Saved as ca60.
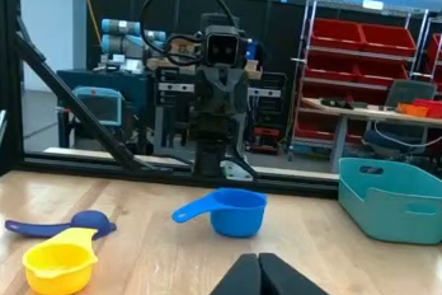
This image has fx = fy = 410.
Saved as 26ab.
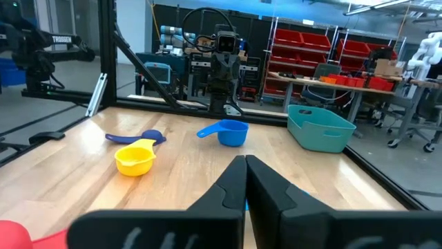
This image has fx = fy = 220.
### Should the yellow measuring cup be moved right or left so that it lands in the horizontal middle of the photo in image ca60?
Right.

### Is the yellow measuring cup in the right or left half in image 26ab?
Left.

